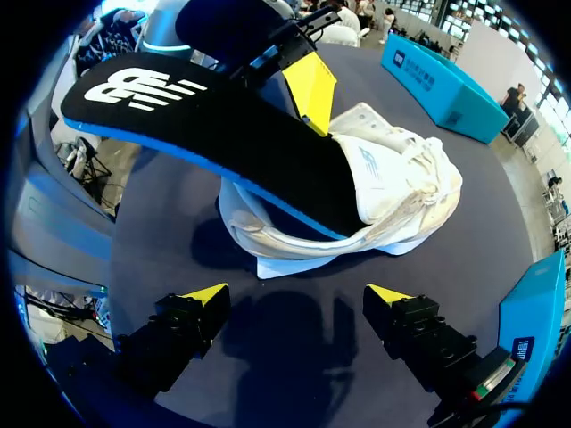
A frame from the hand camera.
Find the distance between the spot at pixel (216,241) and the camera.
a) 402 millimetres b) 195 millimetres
b
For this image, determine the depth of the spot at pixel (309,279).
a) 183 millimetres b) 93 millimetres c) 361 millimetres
a
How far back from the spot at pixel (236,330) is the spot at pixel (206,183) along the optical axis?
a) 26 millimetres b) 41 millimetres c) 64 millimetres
c
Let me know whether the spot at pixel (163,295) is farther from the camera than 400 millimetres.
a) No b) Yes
a
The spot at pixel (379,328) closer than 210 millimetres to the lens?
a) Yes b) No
a
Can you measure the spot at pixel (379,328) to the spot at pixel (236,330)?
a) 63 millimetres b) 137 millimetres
b
